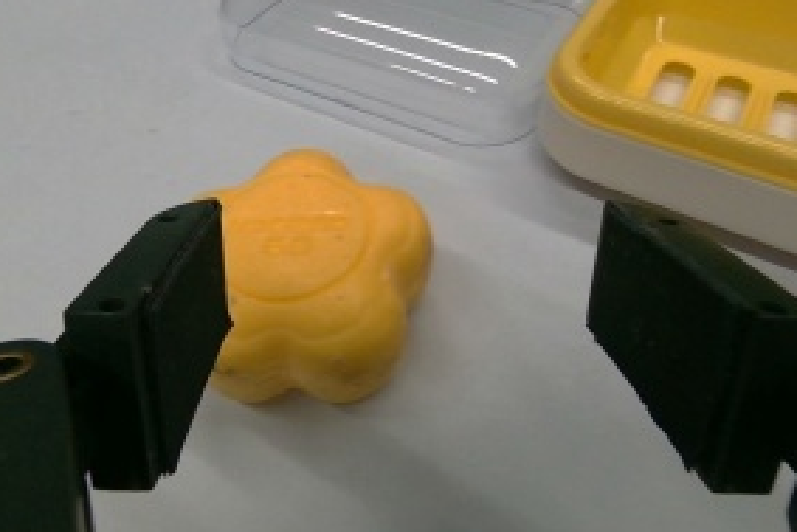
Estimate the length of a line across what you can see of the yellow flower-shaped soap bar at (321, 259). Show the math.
Actual span ≈ 6.0 cm
Endpoints: (319, 399), (323, 154)
Span in the image = √((323 − 319)² + (399 − 154)²) = 245 px
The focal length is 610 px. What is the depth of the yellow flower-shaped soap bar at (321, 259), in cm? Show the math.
Distance = focal length × actual span / span in the image = 610 × 6.0 / 245 = 14.9 cm
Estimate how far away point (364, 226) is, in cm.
13.8
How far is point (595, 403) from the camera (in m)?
0.14
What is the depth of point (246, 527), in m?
0.13
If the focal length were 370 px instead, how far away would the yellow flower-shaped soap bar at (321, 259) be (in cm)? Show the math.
Distance = focal length × actual span / span in the image = 370 × 6.0 / 245 = 9.1 cm
